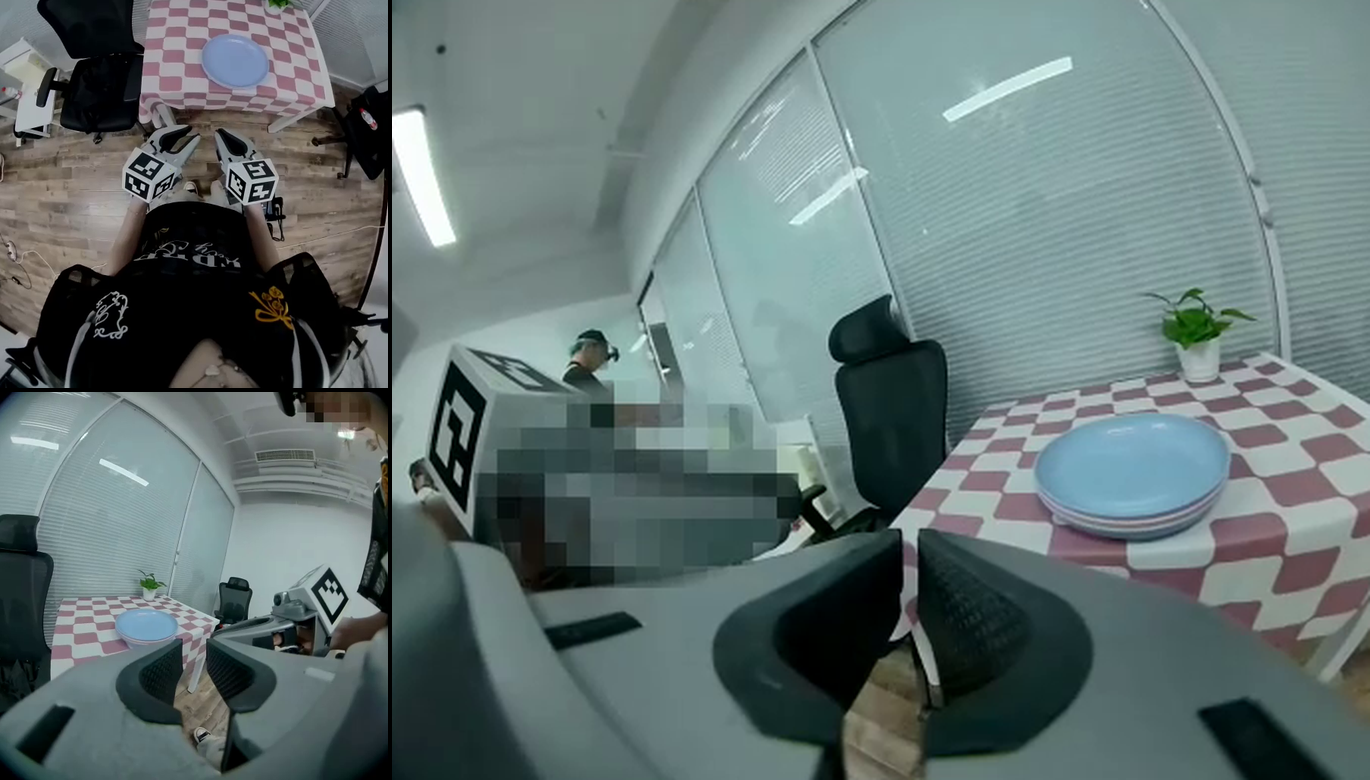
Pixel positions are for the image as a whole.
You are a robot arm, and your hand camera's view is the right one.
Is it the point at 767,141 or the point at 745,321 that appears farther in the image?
the point at 745,321

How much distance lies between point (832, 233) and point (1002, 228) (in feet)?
2.115

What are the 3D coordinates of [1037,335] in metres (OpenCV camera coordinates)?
(0.452, -0.158, 0.787)

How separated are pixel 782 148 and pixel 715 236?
738mm

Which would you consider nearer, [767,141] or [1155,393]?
[1155,393]

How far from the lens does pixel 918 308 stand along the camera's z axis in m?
0.984

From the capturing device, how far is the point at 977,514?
0.408 m

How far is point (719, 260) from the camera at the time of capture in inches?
61.84

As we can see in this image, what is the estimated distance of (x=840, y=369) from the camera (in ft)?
3.797

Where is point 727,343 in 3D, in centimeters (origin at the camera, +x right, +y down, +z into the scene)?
(-94.7, -28.3, 175.0)

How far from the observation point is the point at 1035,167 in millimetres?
634

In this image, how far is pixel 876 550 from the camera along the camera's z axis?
9.4 centimetres

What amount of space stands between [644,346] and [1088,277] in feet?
12.579

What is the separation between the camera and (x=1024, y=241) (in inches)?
28.55

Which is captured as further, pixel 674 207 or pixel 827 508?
pixel 674 207

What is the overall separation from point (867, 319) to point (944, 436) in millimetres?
435

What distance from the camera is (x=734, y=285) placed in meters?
1.548
